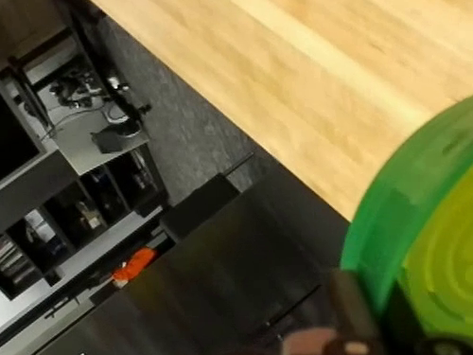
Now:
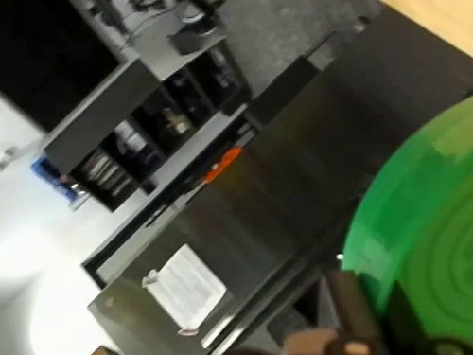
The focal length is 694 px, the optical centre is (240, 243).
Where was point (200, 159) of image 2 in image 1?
[109, 255]
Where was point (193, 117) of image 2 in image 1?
[107, 214]
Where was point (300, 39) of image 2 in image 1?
[221, 155]
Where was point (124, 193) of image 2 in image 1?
[26, 282]
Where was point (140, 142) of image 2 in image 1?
[49, 232]
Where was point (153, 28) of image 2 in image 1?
[77, 124]
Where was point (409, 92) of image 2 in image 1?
[322, 221]
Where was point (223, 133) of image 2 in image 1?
[136, 233]
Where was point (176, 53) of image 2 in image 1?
[97, 150]
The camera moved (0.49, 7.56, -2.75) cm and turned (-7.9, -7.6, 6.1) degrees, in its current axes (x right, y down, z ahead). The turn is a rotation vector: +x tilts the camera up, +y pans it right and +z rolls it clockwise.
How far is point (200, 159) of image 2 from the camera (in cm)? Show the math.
In image 1: (109, 255)
Lens distortion: small
With the camera's turn undone = (109, 255) rotated by (7.9, 7.6, -6.1) degrees = (199, 168)
Disparity in y = 168 - 159 = 9 px, too small to triangulate
Depth by eye ≈ 555.5 cm
